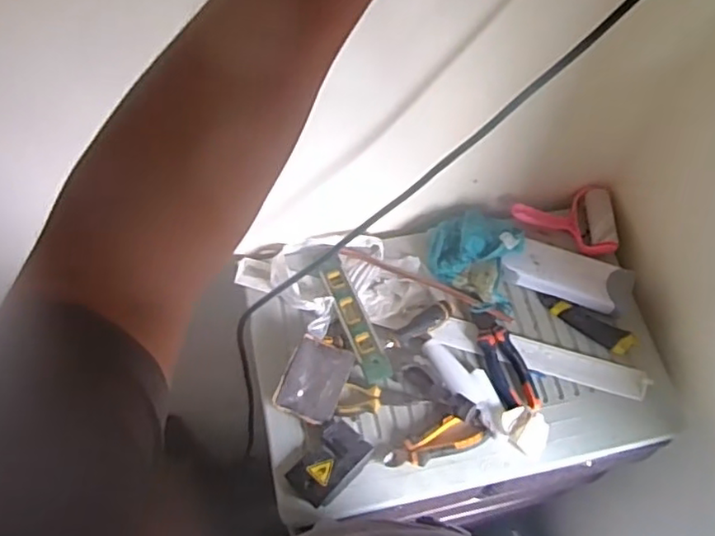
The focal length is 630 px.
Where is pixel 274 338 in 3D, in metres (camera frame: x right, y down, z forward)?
(-0.123, 0.105, 0.946)

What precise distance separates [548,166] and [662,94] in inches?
7.87

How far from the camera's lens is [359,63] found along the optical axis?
765 mm

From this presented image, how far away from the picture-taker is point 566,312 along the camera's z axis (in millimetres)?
950

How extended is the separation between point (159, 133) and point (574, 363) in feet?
2.504

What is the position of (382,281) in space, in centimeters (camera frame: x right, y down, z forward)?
(3.9, 2.1, 97.9)

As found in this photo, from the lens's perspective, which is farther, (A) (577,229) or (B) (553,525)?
(B) (553,525)

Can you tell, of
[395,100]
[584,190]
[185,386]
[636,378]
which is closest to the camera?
[395,100]

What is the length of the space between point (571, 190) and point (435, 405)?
1.370 feet

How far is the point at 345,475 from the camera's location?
2.690 feet

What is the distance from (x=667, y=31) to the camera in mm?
779

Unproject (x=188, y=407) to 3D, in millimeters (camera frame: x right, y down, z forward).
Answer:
(-385, 320, 1460)

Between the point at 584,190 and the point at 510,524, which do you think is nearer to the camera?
the point at 584,190

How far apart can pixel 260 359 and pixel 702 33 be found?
0.722 metres

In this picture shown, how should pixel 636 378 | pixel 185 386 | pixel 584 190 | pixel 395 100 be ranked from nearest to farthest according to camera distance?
pixel 395 100
pixel 636 378
pixel 584 190
pixel 185 386

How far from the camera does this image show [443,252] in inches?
38.24

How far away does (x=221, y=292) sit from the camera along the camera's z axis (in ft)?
4.756

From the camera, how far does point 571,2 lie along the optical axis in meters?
0.666

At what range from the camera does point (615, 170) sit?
953 millimetres

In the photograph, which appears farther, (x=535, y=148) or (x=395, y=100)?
(x=535, y=148)

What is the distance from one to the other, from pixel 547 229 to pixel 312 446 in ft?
1.665

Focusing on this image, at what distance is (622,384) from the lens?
35.85 inches

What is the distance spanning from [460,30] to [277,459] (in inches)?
23.02
